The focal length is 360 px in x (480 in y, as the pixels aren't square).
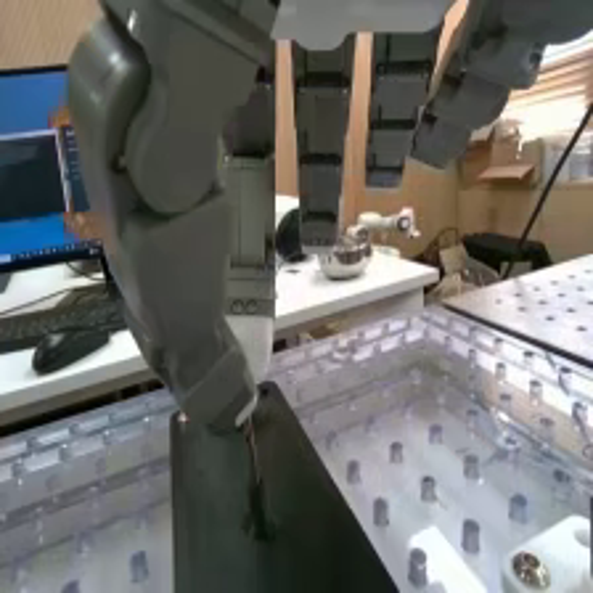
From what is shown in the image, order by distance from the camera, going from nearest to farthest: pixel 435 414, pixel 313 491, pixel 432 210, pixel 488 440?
pixel 313 491 < pixel 488 440 < pixel 435 414 < pixel 432 210

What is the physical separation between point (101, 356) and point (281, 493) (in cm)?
49.2

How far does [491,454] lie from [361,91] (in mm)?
2739

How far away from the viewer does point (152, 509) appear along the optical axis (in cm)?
17.4

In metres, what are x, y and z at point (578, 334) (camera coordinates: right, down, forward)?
(0.202, 0.022, 0.262)

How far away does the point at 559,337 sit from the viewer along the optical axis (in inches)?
10.38

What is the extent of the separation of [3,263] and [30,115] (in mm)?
253

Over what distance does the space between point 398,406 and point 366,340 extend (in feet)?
0.29

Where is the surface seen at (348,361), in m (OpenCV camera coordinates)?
(0.036, 0.038, 0.277)

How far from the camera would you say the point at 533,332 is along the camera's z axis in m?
0.27

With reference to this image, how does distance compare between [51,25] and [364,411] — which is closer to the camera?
[364,411]

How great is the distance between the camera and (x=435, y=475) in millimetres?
168

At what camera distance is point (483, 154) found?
9.632 feet

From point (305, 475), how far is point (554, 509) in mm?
101

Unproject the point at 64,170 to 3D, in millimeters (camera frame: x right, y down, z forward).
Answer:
(-530, -211, 809)

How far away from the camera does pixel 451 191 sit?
3110 millimetres

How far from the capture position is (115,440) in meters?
0.23

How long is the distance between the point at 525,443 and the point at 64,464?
0.26m

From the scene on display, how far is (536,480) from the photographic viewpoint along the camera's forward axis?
0.16 metres

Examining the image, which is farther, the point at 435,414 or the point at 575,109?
the point at 575,109

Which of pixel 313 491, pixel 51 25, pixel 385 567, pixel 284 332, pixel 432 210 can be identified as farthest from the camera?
pixel 432 210

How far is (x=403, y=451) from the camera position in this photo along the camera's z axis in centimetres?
18.5

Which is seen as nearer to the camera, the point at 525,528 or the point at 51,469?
the point at 525,528
